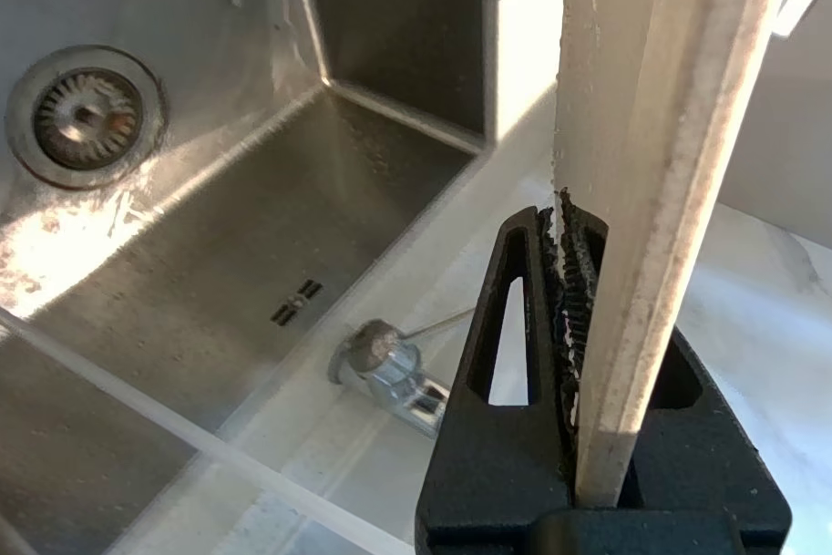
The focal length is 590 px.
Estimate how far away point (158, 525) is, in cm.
39.8
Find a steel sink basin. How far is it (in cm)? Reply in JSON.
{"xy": [177, 267], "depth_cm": 51.0}
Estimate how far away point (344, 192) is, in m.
0.57
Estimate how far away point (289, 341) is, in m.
0.48
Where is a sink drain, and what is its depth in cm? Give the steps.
Position in the image: (84, 117)
Opposite edges: (85, 46), (85, 188)
Size in pixels = 188 − 46 = 142 px
Physical size ≈ 11.2 cm
Distance = focal length × physical size ÷ size in pixels = 590 × 11.2 ÷ 142 = 46.5 cm
